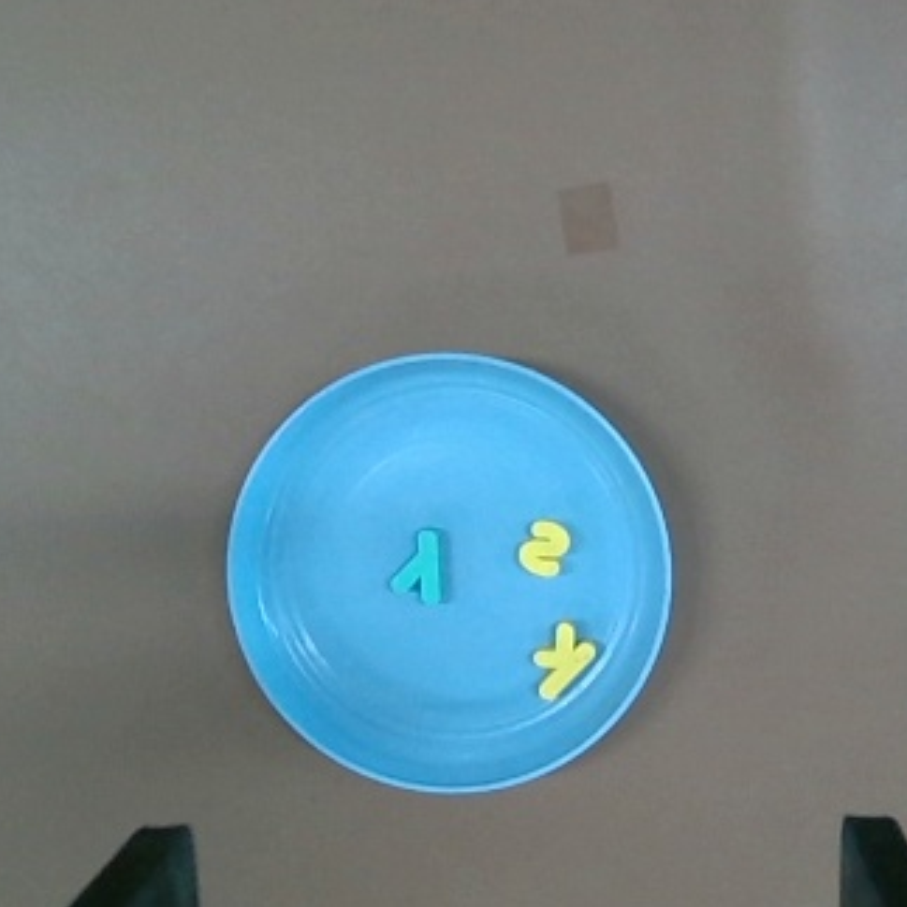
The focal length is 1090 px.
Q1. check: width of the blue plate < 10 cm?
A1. No

